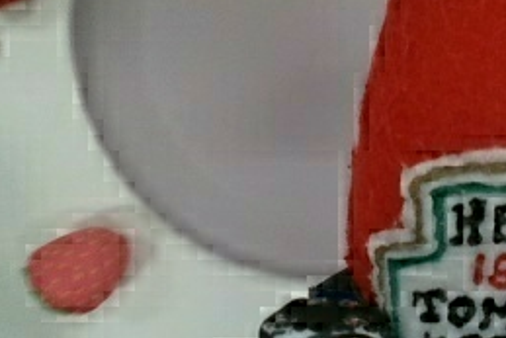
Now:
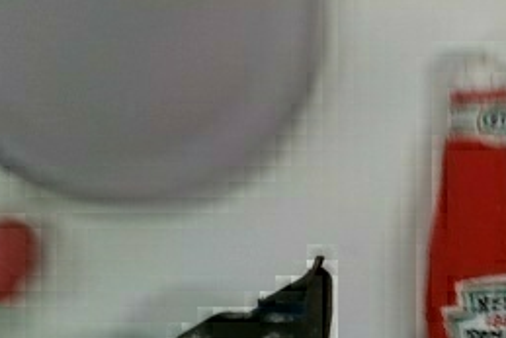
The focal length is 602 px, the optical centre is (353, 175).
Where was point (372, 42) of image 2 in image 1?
out of view
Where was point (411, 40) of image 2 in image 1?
out of view
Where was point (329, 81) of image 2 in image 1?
out of view
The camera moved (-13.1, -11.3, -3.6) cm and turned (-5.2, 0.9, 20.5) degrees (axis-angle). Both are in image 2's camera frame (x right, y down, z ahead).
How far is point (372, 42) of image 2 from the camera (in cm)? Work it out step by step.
Same point in image 1: out of view, so can't triangulate
Depth: about 34.4 cm
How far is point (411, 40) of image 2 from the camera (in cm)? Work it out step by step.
Same point in image 1: out of view, so can't triangulate
Depth: about 34.5 cm
